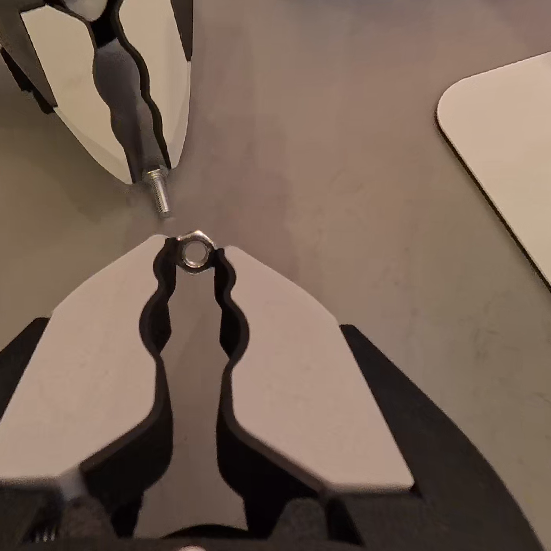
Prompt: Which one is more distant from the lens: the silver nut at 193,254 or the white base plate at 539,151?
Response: the white base plate

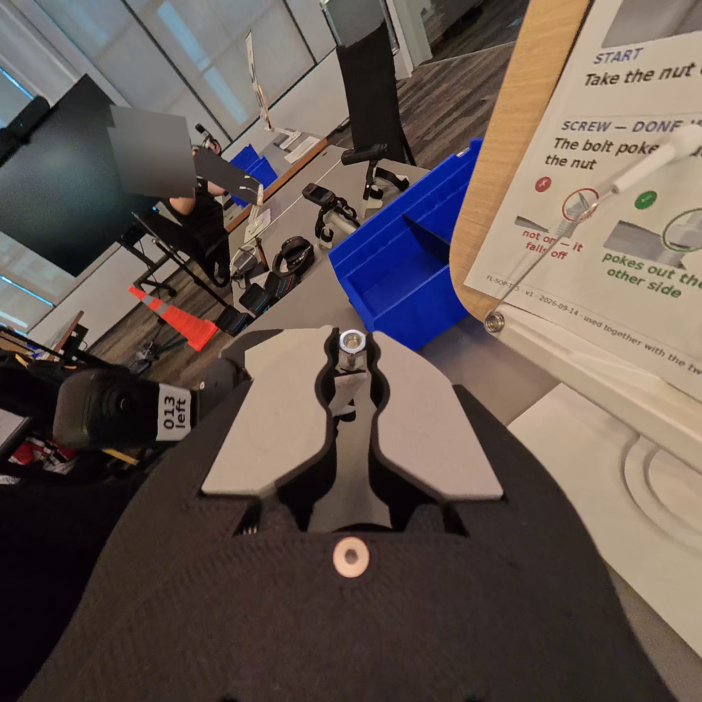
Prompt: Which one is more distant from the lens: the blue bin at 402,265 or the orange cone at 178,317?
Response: the orange cone

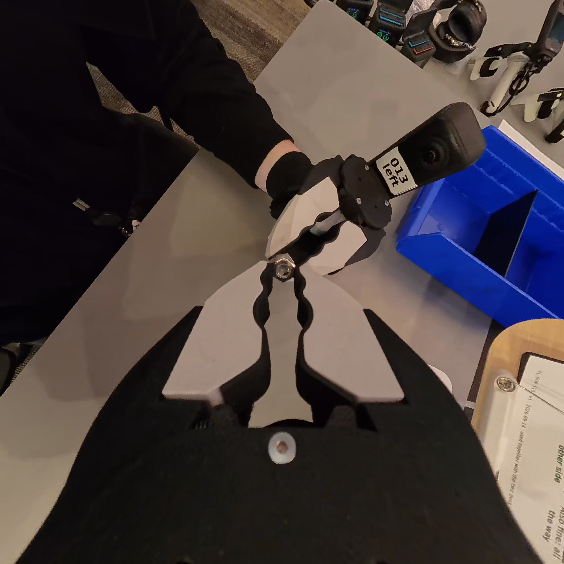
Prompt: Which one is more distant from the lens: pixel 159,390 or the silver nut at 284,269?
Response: the silver nut at 284,269

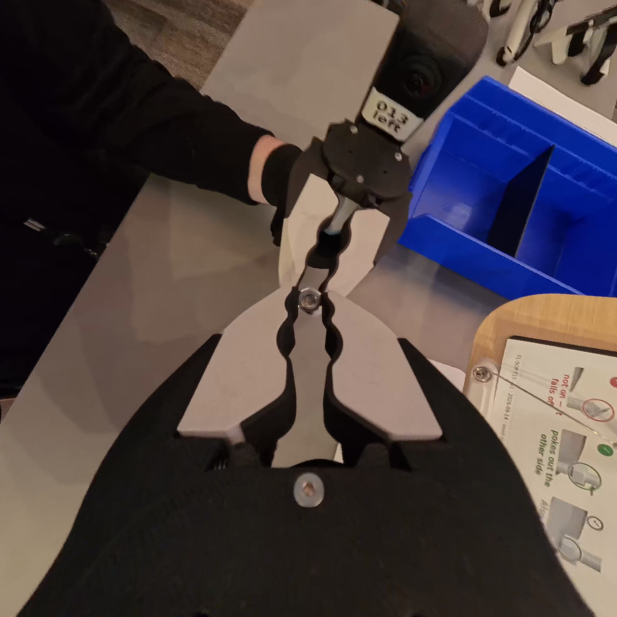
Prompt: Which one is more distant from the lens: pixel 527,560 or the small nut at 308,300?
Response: the small nut at 308,300

